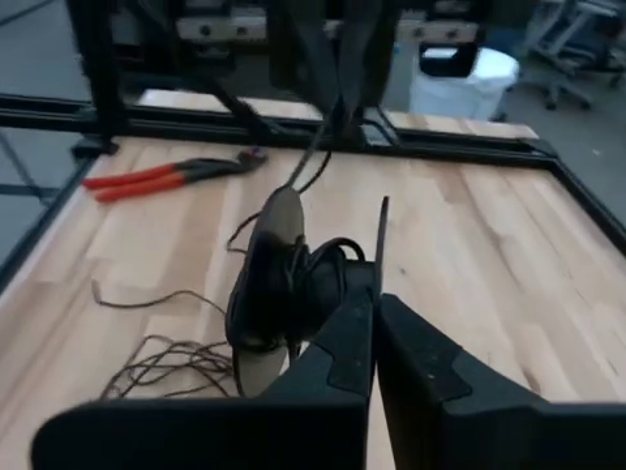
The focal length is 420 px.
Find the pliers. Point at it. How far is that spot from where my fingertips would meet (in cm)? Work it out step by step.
Where the fingertips would meet: at (374, 309), depth ~ 10.9 cm
Pliers: at (172, 175), depth ~ 55.7 cm
Forward = object depth - fingertip depth = 55.7 - 10.9 = 44.8 cm
Right of the fingertips ~ -22.3 cm
Down from the fingertips ~ -10.0 cm
Distance = sqrt(forward**2 + right**2 + down**2) = sqrt(44.8**2 + (-22.3)**2 + (-10.0)**2) = 51.0 cm
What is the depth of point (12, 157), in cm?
182.6
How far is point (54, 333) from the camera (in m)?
0.37
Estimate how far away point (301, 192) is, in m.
0.58
